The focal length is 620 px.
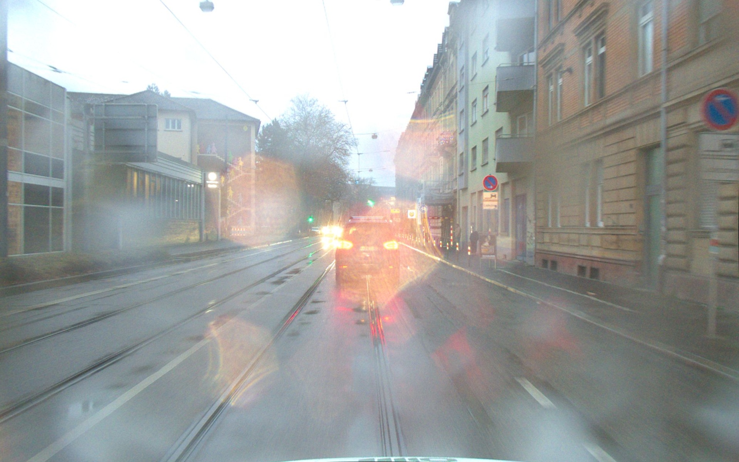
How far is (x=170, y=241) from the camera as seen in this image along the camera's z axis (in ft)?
139

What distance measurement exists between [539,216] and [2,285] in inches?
712

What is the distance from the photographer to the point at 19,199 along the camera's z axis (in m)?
27.1

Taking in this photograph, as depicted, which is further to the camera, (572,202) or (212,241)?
(212,241)

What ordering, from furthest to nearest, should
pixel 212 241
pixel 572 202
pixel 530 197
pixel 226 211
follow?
1. pixel 226 211
2. pixel 212 241
3. pixel 530 197
4. pixel 572 202

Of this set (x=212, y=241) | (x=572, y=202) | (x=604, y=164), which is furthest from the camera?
(x=212, y=241)

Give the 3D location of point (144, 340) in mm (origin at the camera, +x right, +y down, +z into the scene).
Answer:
(-3203, 1498, 8612)

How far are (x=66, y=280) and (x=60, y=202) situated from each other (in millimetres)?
11951

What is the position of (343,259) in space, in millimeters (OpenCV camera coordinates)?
(-863, 821, 16655)

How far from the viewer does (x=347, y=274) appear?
1668 cm

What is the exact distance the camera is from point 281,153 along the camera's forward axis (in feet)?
238

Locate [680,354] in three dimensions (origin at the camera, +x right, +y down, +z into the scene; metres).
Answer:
(3.89, 1.55, 7.93)

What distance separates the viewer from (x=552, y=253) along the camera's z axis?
22.6m

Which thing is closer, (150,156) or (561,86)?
(561,86)

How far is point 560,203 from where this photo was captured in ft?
73.5

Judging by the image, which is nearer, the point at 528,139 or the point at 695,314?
the point at 695,314

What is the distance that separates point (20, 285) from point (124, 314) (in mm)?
5475

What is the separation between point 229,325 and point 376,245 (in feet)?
24.7

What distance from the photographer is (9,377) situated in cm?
643

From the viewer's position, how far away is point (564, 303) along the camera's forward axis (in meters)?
12.7

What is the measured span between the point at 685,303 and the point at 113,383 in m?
7.57

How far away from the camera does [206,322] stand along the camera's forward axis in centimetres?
1005

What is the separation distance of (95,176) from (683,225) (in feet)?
87.5
